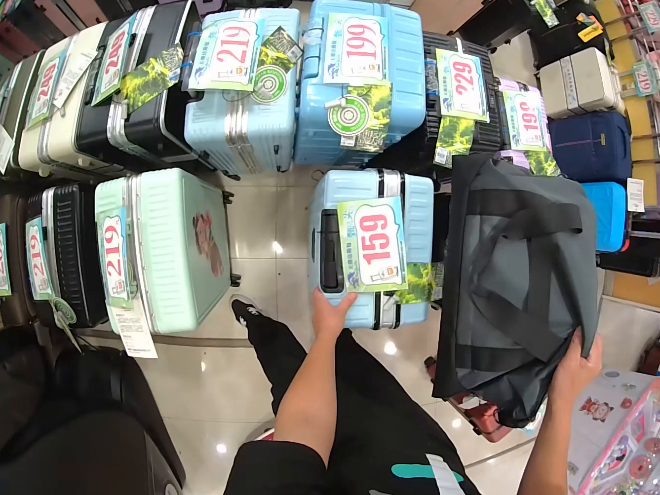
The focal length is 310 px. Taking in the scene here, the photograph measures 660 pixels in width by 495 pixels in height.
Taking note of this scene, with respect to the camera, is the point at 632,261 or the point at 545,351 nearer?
the point at 545,351

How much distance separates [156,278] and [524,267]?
0.745m

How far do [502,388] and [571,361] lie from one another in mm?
171

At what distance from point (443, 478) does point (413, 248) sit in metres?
0.515

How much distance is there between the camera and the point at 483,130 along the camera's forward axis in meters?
0.717

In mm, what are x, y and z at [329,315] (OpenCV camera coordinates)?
(-3, 143, 632)

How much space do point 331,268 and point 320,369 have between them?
25.0 cm

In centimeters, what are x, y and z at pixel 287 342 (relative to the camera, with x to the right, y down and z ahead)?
(-15.6, 32.9, 102.2)

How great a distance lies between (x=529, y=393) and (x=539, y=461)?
126 mm

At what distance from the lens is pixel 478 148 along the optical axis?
72.6cm

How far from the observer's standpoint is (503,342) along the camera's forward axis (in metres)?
0.435

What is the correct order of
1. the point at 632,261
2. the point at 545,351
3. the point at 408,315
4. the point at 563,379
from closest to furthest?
the point at 563,379 < the point at 545,351 < the point at 408,315 < the point at 632,261

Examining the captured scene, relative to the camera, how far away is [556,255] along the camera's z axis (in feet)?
1.261

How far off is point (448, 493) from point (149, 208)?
2.450ft

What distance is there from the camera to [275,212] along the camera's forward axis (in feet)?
4.030

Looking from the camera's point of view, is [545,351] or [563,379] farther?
[545,351]

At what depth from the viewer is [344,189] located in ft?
2.206

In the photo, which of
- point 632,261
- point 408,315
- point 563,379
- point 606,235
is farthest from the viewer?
point 632,261

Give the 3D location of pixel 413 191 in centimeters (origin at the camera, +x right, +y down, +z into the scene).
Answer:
(19.7, -13.5, 69.7)

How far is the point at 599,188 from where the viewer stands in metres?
0.956

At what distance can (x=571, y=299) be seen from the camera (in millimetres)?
356

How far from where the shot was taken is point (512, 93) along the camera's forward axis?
2.434 ft
